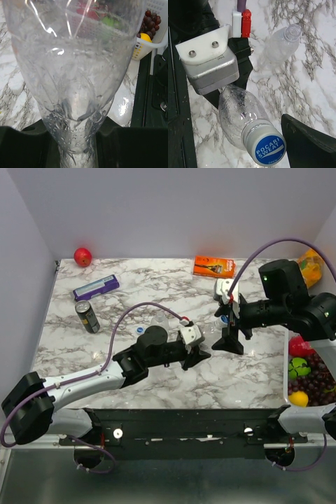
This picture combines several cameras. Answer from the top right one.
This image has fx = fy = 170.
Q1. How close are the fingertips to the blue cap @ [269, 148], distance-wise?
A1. 4.1 cm.

